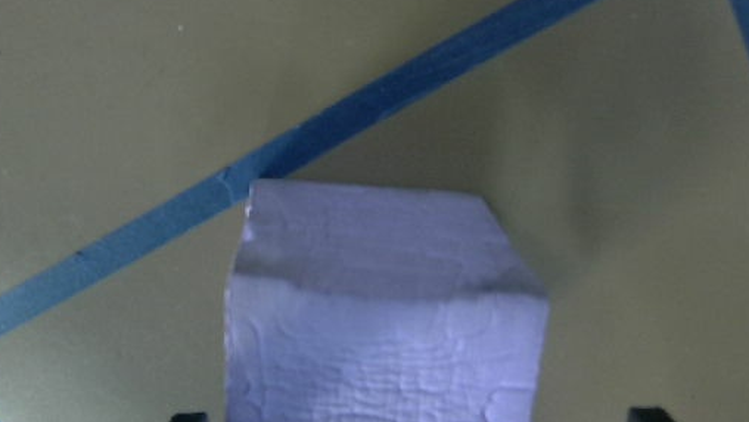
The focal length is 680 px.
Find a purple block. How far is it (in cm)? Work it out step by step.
Position in the image: (378, 378)
Edges: (224, 351), (539, 362)
Apparent size = sqrt((539 - 224)^2 + (362 - 351)^2) = 315 px
True size: about 6.0 cm
Distance from the camera = focal length * true size / apparent size = 680 * 6.0 / 315 = 13.0 cm
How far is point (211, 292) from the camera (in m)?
0.188
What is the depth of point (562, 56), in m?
0.177
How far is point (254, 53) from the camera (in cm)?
17.0
